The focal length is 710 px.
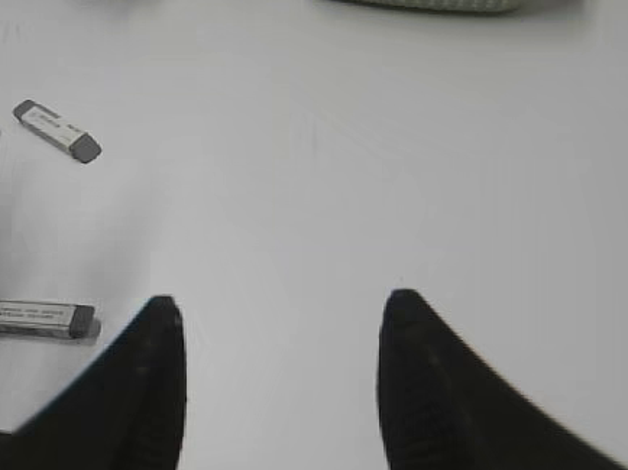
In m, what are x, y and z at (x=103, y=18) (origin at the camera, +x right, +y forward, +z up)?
(-0.150, 0.498, 0.155)

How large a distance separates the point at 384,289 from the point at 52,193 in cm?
19.9

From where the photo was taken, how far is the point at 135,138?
43.3 cm

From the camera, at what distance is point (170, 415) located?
10.6 cm

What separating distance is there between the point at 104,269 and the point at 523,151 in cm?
25.2

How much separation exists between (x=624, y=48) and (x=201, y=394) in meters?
0.358

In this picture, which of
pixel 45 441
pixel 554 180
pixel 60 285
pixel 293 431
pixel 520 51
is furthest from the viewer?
pixel 520 51

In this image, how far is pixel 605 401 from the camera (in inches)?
13.44

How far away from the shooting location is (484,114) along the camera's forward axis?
17.53 inches

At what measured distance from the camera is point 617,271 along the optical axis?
1.251 feet

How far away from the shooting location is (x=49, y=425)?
0.080 metres

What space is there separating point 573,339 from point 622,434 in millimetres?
48

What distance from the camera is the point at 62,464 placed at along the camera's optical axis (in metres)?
0.072

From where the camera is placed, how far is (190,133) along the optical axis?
1.427ft

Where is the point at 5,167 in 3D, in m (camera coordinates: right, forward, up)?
(-0.185, 0.420, 0.041)

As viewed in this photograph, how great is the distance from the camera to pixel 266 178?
0.415 m

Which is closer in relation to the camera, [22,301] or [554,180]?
[22,301]

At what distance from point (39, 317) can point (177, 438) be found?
0.265m

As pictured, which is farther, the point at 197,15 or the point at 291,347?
the point at 197,15

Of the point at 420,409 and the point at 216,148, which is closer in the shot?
the point at 420,409

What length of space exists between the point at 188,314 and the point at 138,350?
27.2 cm

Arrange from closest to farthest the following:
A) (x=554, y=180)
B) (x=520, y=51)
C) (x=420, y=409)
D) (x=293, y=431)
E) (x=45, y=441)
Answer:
1. (x=45, y=441)
2. (x=420, y=409)
3. (x=293, y=431)
4. (x=554, y=180)
5. (x=520, y=51)

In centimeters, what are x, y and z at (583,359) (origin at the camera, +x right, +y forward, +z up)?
(13.0, 35.3, -6.0)
